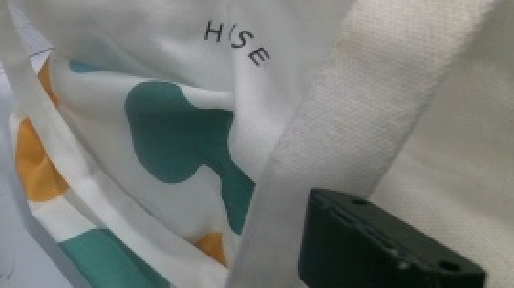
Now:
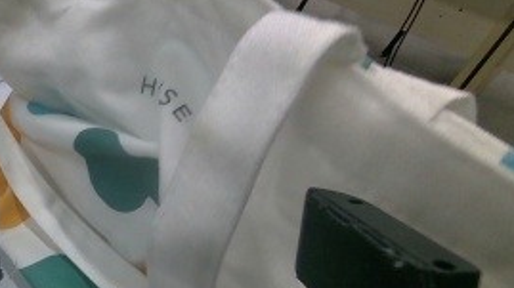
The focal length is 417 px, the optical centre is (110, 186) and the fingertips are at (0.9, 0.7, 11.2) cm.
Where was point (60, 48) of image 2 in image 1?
out of view
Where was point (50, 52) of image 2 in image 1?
out of view
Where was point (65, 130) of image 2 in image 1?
[116, 86]
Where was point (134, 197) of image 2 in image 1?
[186, 164]
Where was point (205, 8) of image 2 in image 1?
out of view
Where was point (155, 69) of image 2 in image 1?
[222, 12]
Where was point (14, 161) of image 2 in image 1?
[52, 128]
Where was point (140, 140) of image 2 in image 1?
[207, 90]
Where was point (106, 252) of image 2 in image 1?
[152, 224]
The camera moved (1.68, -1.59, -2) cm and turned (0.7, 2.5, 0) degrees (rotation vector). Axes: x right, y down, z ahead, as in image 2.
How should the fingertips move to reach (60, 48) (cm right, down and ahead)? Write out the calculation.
In image 1: out of view, so can't triangulate
Estimated depth ~ 22.4 cm
Right of the camera = (x - centre x) * depth / focal length = (60 - 110) * 22.4 / 417 = -2.7 cm
Down from the camera = (y - centre y) * depth / focal length = (48 - 186) * 22.4 / 417 = -7.4 cm
Offset = (right, down, depth) - fingertips = (-2.7, -7.4, 22.4) - (0.9, 0.7, 11.2) = (-3.6, -8.1, 11.2) cm
If I closed now, would that point be between the fingertips? no
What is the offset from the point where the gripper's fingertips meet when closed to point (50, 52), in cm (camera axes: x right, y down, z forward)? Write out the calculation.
In image 1: out of view, so can't triangulate
Estimated depth ~ 22.9 cm
Right of the camera = (x - centre x) * depth / focal length = (50 - 110) * 22.9 / 417 = -3.3 cm
Down from the camera = (y - centre y) * depth / focal length = (52 - 186) * 22.9 / 417 = -7.4 cm
Offset = (right, down, depth) - fingertips = (-3.3, -7.4, 22.9) - (0.9, 0.7, 11.2) = (-4.2, -8.1, 11.7) cm
If I closed now, would that point be between the fingertips? no
